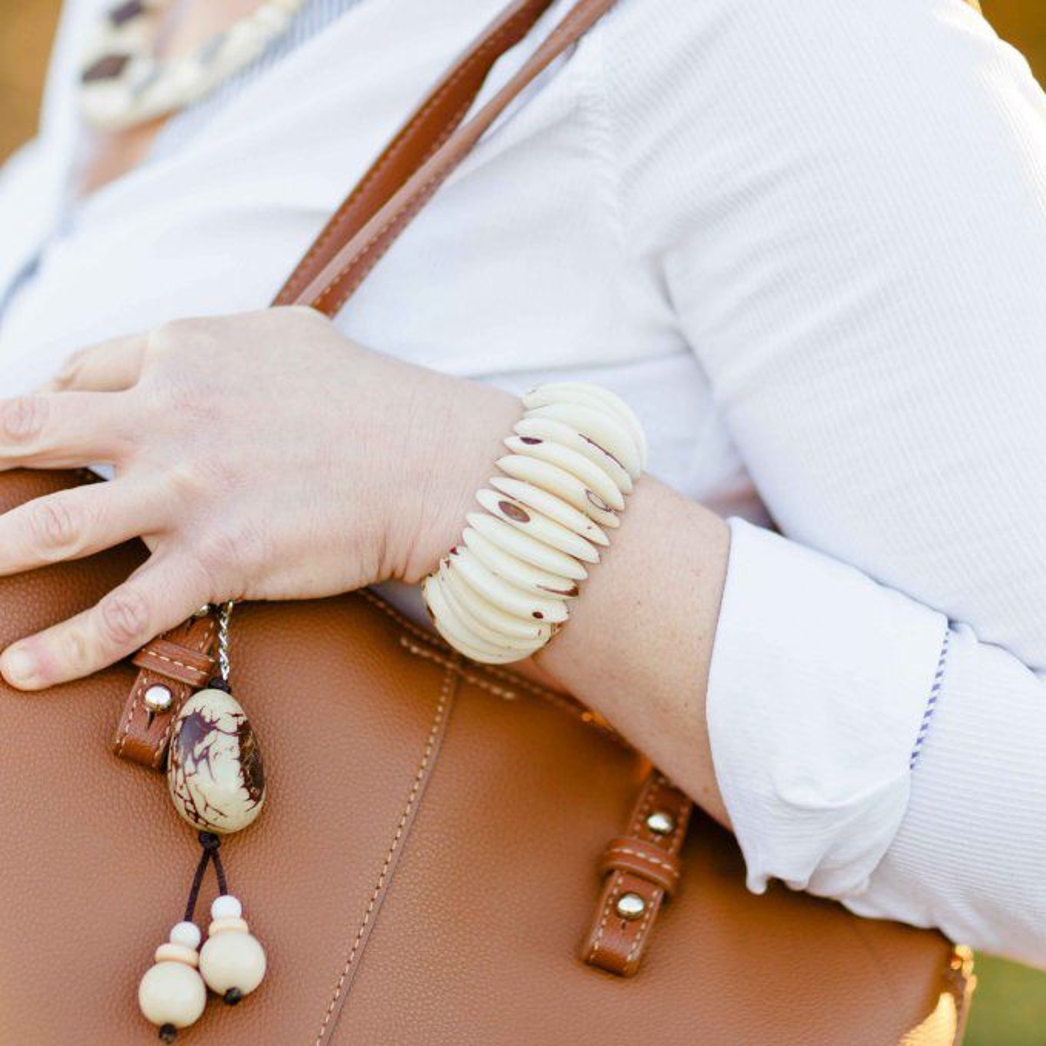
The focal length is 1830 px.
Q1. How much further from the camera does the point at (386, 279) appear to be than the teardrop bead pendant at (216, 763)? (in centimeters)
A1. The point at (386, 279) is 7.9cm farther back.

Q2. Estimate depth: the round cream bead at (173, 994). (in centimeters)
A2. I'd say 47.6cm.

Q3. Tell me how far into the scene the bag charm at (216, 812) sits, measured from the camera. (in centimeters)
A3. The depth is 48.8cm.

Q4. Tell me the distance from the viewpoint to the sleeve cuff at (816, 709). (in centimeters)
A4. 49.8cm from the camera.

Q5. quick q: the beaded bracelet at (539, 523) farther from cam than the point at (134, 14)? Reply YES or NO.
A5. NO.

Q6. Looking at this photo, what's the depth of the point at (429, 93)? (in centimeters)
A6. About 53.6cm from the camera.

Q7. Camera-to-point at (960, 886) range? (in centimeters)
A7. Looks like 51.2cm.

